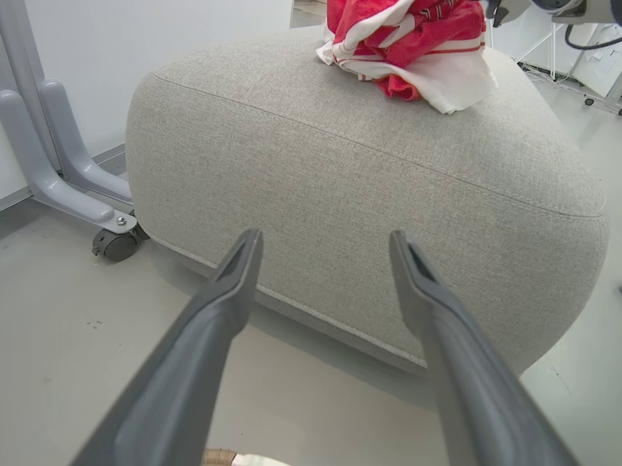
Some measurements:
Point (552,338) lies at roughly 0.288 meters from the camera.
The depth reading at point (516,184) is 0.257 meters.
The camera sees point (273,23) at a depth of 1.008 meters.
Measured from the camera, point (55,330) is 0.413 meters away.
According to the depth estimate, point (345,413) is 0.397 meters from the camera.
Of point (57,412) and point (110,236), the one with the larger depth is point (110,236).
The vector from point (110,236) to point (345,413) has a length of 0.423 meters.
